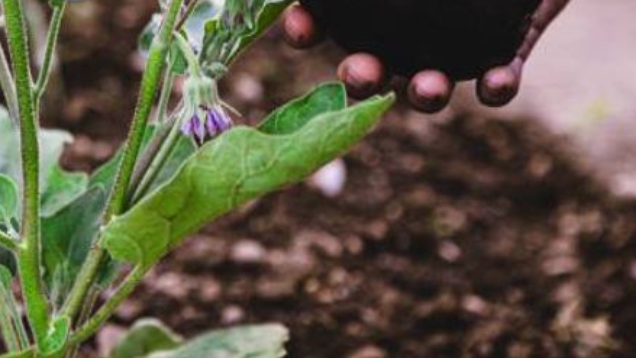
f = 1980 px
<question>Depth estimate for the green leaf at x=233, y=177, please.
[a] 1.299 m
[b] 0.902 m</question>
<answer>b</answer>
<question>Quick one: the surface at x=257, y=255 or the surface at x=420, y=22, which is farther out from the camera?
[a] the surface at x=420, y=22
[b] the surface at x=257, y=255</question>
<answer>b</answer>
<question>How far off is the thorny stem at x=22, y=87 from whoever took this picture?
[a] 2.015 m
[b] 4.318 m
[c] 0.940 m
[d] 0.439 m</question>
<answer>c</answer>
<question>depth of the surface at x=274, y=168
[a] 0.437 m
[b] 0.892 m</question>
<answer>b</answer>
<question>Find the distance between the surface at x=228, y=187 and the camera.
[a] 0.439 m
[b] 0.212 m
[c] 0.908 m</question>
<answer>c</answer>
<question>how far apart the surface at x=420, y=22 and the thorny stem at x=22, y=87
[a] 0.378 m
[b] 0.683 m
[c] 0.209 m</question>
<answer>c</answer>
